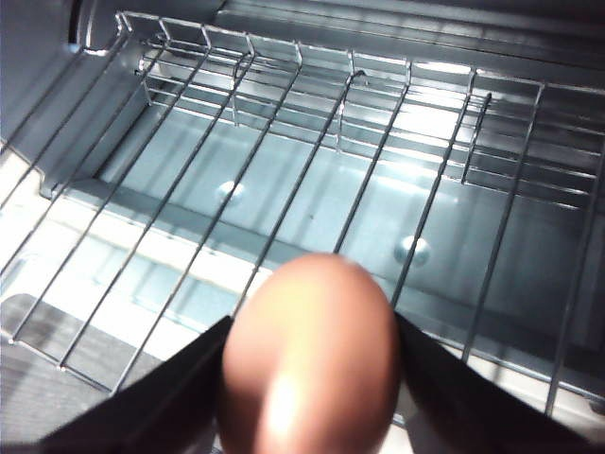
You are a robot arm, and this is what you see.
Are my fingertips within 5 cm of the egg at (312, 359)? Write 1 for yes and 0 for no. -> 1
